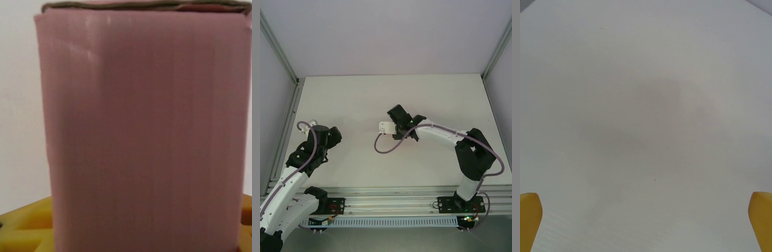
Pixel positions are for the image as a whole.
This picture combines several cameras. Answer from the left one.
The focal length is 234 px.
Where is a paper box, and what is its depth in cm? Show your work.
Location: (146, 126)
Opposite edges: (45, 125), (246, 125)
Apparent size = 246 - 45 = 201 px
True size ~ 4.2 cm
Distance = focal length * true size / apparent size = 234 * 4.2 / 201 = 4.9 cm
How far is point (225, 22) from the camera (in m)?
0.045
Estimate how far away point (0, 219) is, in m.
0.067
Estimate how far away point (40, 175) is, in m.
0.144
